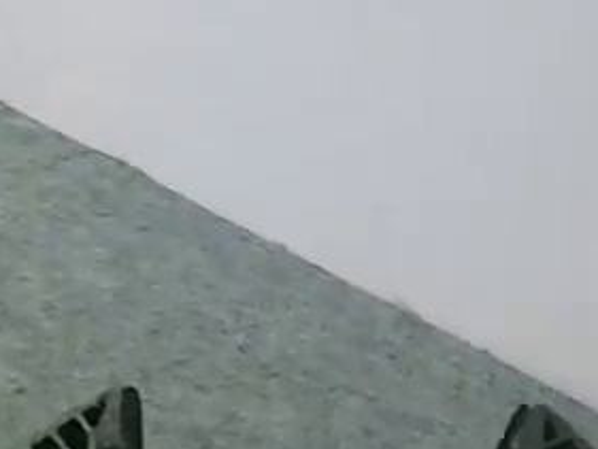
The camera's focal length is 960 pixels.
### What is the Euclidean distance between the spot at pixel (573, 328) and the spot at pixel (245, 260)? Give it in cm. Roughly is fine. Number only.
18

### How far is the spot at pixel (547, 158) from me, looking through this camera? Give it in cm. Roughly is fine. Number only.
47

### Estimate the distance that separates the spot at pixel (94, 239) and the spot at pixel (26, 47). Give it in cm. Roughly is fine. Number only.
14

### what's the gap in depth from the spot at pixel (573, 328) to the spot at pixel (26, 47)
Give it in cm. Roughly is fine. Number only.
11

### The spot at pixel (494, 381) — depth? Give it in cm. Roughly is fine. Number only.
50

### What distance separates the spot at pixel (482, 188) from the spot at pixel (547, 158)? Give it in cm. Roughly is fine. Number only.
4

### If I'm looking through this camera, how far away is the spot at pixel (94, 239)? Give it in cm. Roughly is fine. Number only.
54

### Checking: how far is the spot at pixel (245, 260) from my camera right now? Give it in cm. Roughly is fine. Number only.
55

